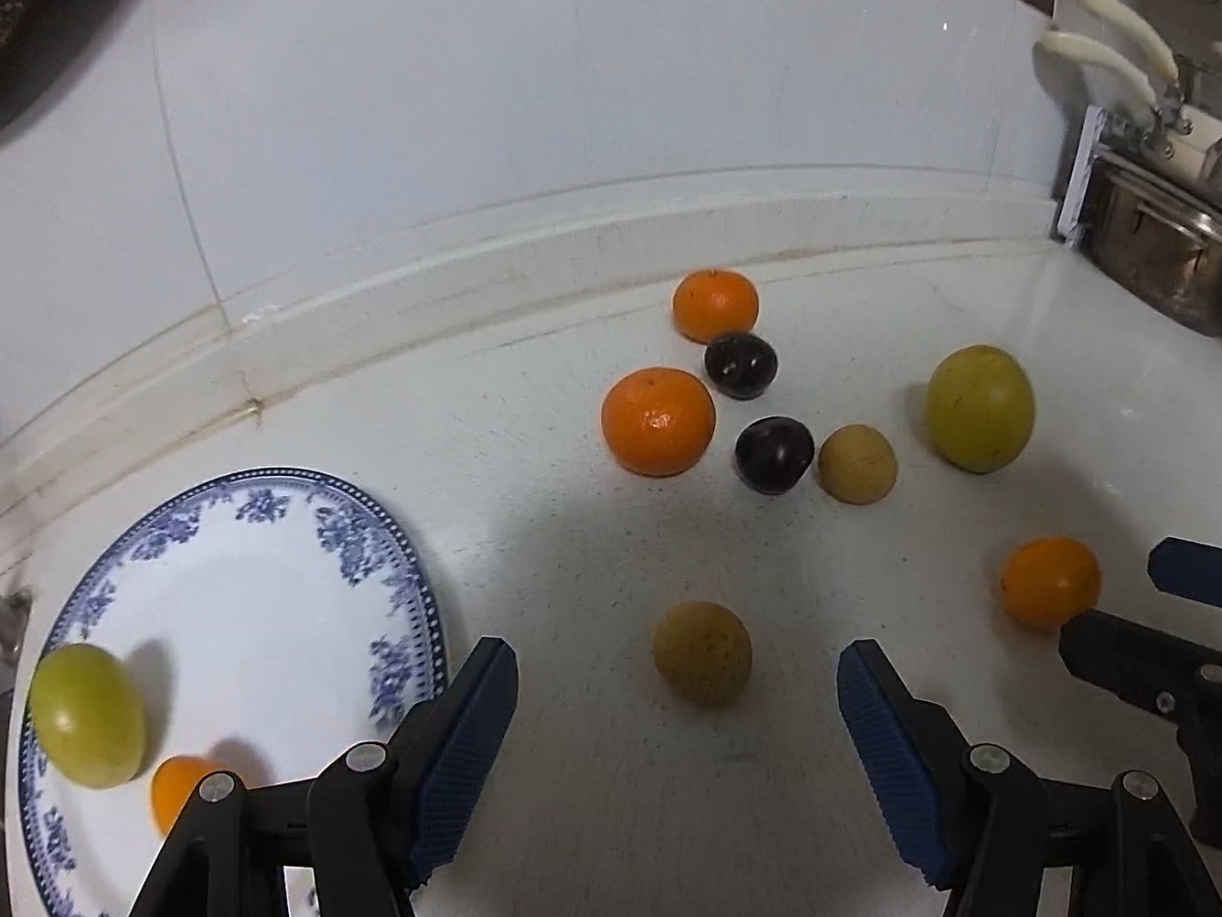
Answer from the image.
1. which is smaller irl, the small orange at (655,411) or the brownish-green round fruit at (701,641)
The brownish-green round fruit
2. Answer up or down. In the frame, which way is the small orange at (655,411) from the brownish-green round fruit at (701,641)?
Up
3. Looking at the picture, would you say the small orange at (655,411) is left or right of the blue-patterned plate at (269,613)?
Right
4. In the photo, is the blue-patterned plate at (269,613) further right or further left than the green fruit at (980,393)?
Left
